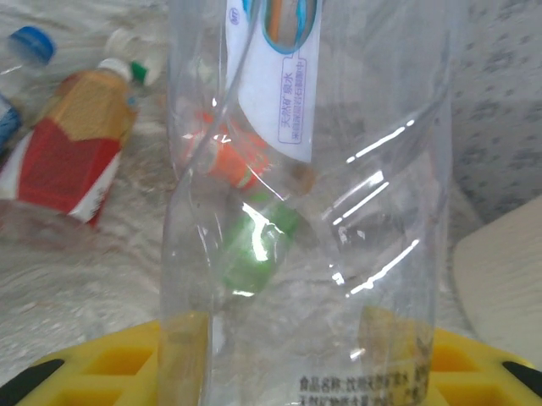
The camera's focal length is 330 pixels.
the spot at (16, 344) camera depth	21.6 cm.
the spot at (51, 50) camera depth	29.9 cm.
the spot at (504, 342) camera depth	41.5 cm.
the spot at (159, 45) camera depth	42.2 cm.
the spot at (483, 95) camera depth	62.3 cm.
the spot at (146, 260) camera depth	28.3 cm.
